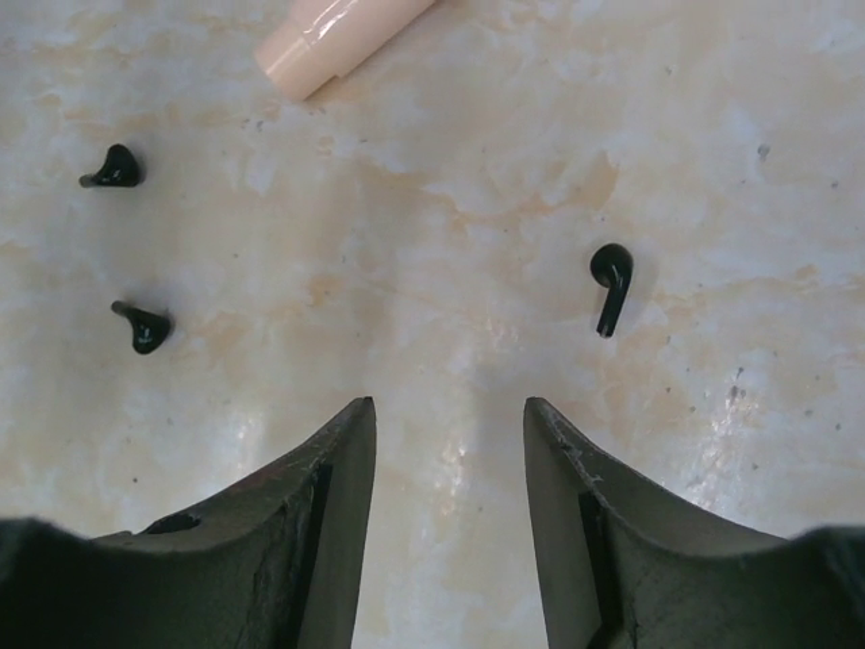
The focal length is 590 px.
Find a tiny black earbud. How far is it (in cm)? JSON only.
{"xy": [610, 267], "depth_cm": 21.0}
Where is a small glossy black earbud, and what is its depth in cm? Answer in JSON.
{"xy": [120, 175], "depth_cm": 24.3}
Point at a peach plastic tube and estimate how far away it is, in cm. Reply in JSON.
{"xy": [331, 33], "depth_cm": 20.5}
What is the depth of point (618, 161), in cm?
21.1
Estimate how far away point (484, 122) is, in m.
0.221
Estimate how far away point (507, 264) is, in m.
0.219
